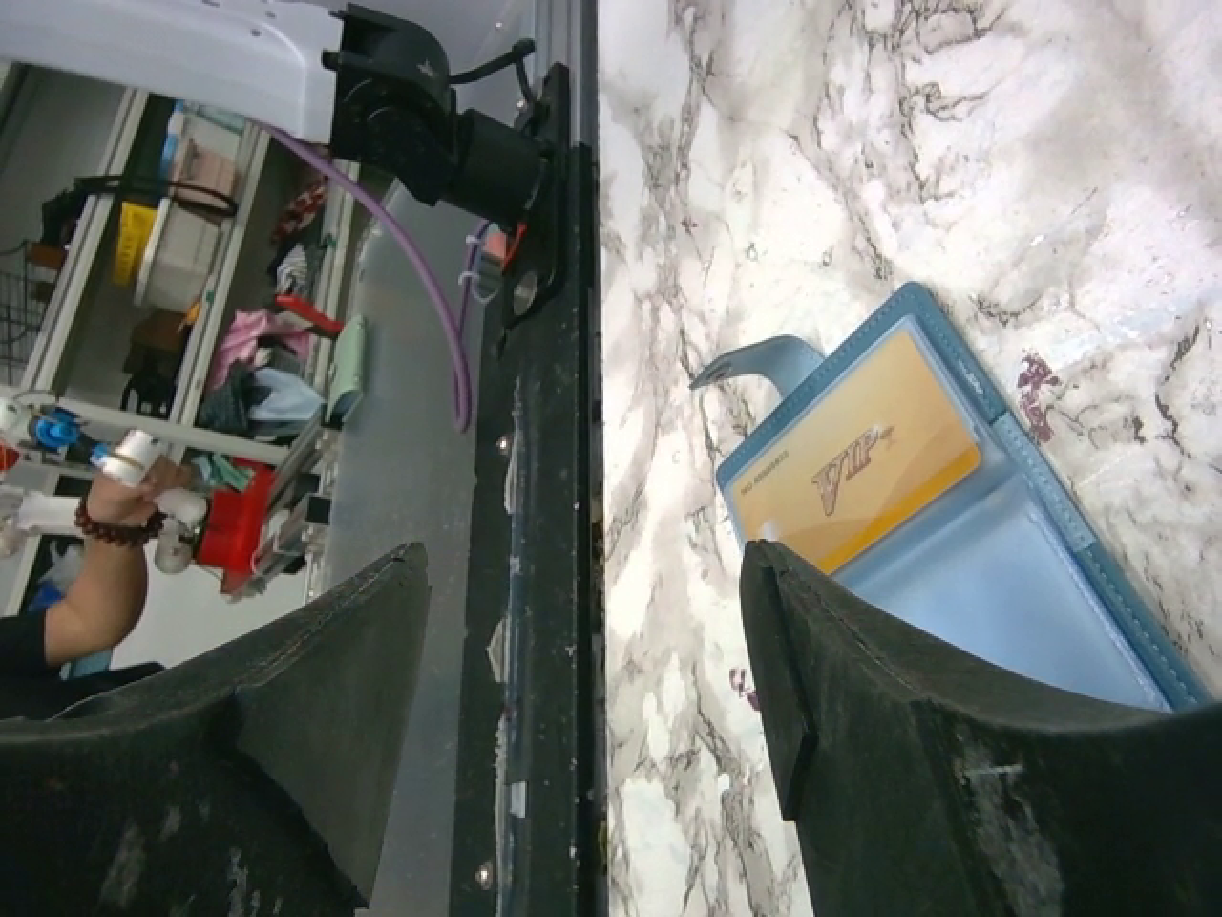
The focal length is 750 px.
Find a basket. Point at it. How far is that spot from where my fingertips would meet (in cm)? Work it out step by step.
Where the fingertips would meet: pixel (587, 562), depth: about 14.9 cm
Basket: pixel (138, 218), depth: about 203.2 cm
Ahead = object depth - fingertip depth = 203.2 - 14.9 = 188.3 cm
Right of the fingertips: about -131.0 cm
Down from the fingertips: about -69.3 cm
Total distance = sqrt(ahead^2 + right^2 + down^2) = sqrt(188.3^2 + (-131.0)^2 + (-69.3)^2) = 239.6 cm
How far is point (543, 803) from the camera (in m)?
0.358
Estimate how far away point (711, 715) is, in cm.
27.5
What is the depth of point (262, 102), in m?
0.409
